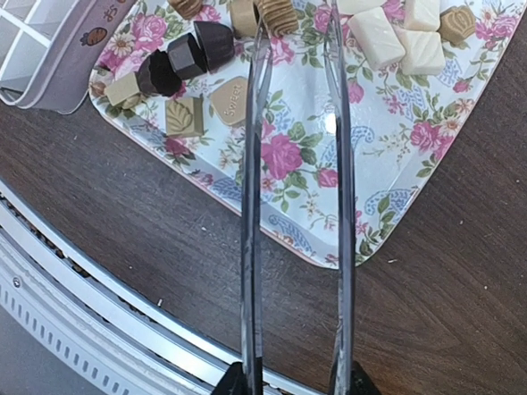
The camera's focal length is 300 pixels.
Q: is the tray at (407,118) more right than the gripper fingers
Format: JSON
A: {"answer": true}
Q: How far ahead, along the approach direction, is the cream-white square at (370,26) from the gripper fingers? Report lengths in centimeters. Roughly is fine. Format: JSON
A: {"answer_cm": 12}
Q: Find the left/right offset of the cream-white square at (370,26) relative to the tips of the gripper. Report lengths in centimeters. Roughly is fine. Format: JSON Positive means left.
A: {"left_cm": -4}
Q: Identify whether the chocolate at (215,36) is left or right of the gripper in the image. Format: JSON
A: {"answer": "left"}
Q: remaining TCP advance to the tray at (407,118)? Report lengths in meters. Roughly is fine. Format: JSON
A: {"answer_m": 0.12}
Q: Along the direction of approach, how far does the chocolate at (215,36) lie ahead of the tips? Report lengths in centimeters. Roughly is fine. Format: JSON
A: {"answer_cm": 10}
